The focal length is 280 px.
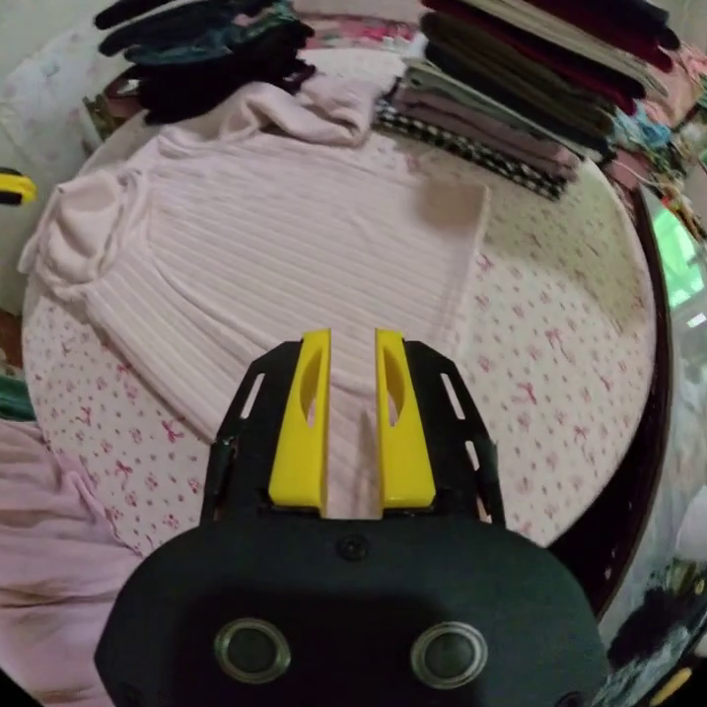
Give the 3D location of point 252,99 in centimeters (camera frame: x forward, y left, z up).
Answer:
(34.6, 18.1, 45.4)

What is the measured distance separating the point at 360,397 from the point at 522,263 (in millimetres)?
295

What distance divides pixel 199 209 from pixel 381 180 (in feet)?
0.930

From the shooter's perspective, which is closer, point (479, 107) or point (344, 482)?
point (344, 482)

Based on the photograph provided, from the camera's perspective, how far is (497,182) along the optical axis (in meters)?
0.389

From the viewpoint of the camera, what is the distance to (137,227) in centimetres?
33.9

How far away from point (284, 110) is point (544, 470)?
26.82 inches

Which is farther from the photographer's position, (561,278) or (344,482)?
(561,278)

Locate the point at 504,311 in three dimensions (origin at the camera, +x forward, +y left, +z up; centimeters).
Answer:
(31.4, -18.9, 5.1)

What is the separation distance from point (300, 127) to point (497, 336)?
0.473 m

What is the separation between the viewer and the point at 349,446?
258 millimetres

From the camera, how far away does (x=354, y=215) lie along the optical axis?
348 mm

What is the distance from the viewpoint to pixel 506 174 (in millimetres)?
391

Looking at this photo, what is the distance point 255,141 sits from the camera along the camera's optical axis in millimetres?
387

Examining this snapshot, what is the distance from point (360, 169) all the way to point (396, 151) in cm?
9.0

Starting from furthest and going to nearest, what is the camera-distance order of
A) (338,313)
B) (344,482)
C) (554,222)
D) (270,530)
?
(554,222)
(338,313)
(344,482)
(270,530)

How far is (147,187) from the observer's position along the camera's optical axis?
0.374 m

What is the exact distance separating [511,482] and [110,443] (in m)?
0.468

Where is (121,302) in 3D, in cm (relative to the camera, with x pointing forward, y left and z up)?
(29.5, 31.8, 6.5)

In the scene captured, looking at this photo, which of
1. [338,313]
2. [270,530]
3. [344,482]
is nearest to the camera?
[270,530]

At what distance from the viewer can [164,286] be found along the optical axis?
304 millimetres

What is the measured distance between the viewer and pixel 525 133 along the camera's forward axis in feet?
1.057
